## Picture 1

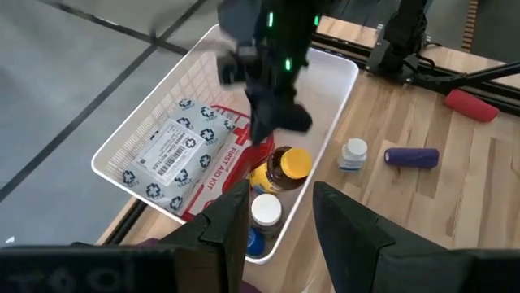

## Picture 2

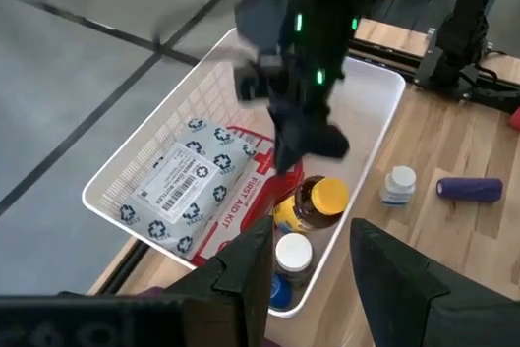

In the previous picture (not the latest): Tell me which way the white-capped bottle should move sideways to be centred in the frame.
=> Left.
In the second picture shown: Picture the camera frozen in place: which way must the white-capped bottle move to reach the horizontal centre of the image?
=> Left.
